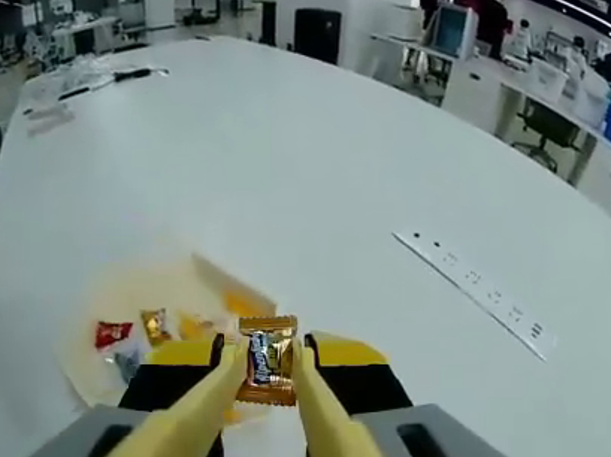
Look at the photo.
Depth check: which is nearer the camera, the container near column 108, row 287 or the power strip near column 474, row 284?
Of the container near column 108, row 287 and the power strip near column 474, row 284, the shallower in depth is the container.
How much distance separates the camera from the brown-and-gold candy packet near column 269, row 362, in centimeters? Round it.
From the lens, the brown-and-gold candy packet near column 269, row 362 is about 11 cm away.
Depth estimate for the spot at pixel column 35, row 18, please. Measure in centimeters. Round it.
The spot at pixel column 35, row 18 lies at roughly 339 cm from the camera.
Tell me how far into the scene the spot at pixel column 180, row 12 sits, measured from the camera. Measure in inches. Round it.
The spot at pixel column 180, row 12 is at a depth of 195 in.
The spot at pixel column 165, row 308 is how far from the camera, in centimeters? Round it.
The depth of the spot at pixel column 165, row 308 is 31 cm.
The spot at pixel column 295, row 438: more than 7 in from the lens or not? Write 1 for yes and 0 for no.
1
